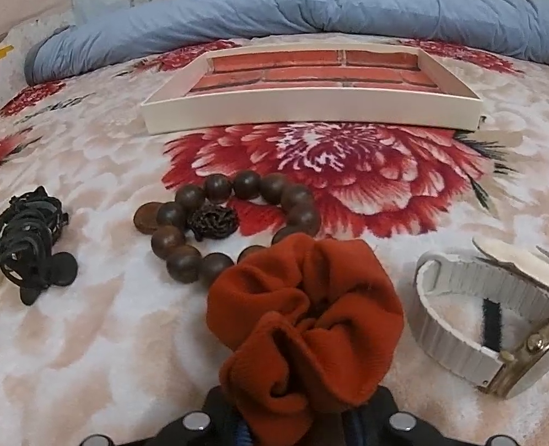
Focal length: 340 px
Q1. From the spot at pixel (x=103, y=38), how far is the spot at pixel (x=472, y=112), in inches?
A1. approx. 38.0 inches

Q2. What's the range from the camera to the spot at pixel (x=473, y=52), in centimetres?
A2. approx. 60.2 centimetres

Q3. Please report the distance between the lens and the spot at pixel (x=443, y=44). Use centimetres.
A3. approx. 65.3 centimetres

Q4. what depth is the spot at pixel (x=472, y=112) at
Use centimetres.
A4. approx. 26.9 centimetres

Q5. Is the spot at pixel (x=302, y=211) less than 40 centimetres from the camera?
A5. yes

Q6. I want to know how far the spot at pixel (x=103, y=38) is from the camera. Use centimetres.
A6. approx. 79.3 centimetres

